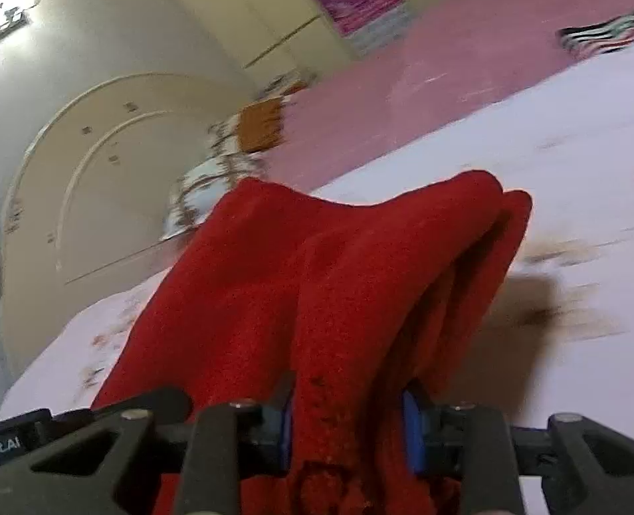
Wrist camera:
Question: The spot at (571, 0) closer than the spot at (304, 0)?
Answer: yep

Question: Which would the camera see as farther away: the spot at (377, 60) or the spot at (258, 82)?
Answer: the spot at (258, 82)

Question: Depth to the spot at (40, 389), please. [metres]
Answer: 0.75m

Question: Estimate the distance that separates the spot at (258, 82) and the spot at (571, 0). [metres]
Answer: 2.07m

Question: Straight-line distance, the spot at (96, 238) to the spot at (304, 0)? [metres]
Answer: 1.68m

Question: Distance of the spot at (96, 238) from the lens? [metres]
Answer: 1.61m

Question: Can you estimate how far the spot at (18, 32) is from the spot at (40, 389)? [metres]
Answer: 1.64m

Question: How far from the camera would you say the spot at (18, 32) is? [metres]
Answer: 1.62m

